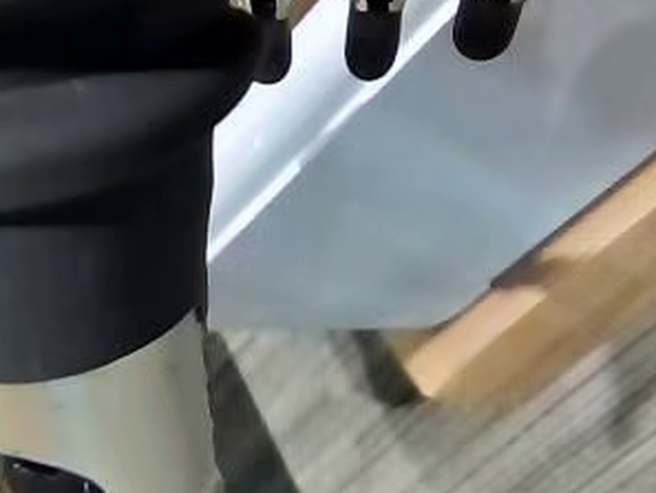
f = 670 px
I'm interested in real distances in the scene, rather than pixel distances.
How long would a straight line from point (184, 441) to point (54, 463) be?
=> 0.5 inches
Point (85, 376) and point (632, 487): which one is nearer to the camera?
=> point (85, 376)
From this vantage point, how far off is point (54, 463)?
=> 2.5 inches
